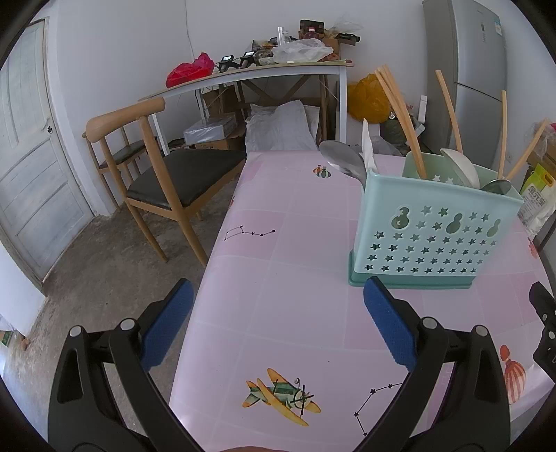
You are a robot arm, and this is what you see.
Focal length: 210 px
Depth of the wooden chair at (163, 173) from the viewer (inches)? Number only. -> 17.9
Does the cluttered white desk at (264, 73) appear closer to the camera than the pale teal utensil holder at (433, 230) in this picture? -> No
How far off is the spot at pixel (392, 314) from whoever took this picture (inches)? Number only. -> 2.8
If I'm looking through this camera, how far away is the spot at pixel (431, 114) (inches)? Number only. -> 57.2
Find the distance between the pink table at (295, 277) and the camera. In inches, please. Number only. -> 10.0
